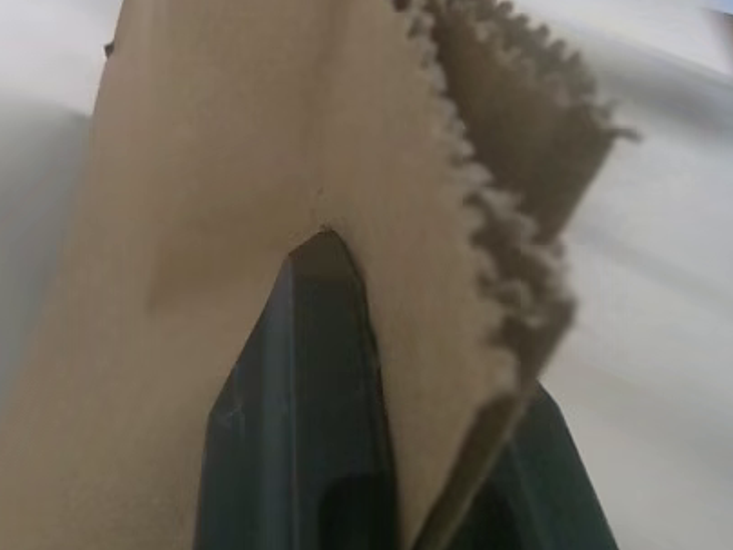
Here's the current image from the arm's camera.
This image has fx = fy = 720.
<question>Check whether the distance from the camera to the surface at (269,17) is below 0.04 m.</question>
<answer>no</answer>
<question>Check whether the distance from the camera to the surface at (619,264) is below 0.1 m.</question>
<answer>no</answer>
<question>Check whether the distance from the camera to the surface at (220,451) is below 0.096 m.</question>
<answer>yes</answer>
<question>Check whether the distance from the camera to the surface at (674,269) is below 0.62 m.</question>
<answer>yes</answer>
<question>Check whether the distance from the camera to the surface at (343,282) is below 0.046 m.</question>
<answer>no</answer>
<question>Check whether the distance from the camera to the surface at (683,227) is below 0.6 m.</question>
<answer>yes</answer>
